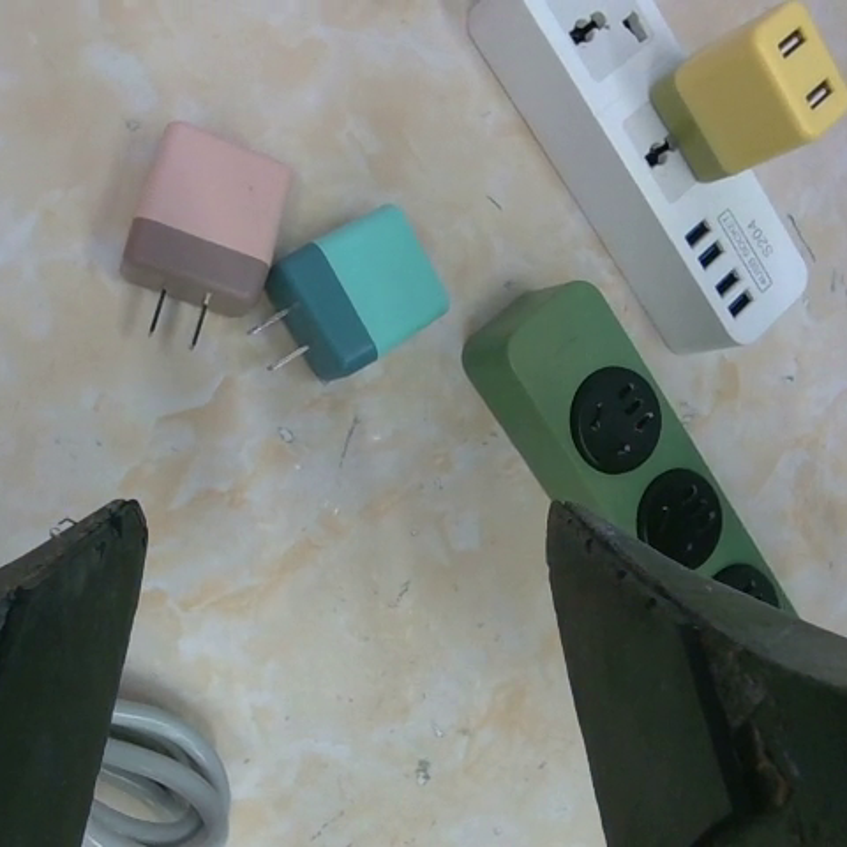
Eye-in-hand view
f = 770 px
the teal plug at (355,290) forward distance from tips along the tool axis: 0.100 metres
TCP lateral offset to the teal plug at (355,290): Right by 0.003 metres
